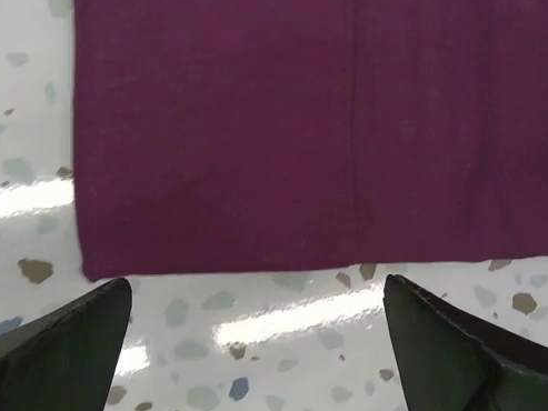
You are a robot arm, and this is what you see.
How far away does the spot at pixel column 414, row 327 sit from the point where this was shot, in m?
0.117 m

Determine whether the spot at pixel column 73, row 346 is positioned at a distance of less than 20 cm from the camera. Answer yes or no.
Yes

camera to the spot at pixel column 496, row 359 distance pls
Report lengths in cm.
7.7 cm

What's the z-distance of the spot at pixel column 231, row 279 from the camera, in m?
0.275 m

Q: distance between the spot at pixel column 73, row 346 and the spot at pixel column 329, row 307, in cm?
20.4 cm

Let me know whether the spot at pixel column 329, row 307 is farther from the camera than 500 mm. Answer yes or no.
No

